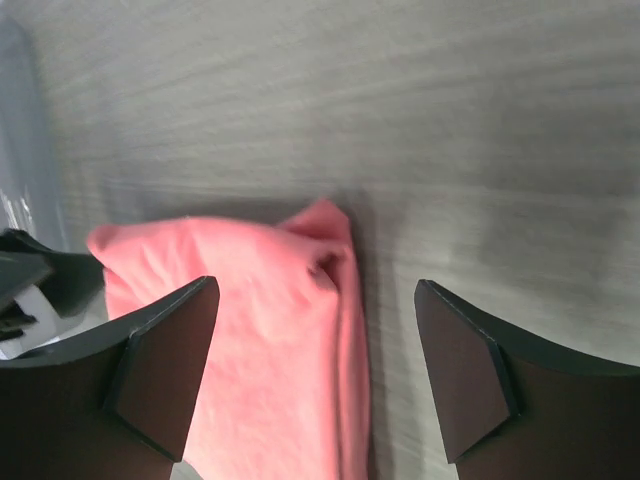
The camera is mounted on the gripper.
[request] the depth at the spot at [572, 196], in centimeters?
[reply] 13.0
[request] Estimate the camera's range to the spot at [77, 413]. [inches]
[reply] 2.6
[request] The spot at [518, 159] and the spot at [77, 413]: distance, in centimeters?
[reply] 14.5
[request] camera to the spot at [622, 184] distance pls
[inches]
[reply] 4.7
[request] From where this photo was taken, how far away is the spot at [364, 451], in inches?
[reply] 8.3
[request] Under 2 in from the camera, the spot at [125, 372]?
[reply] no
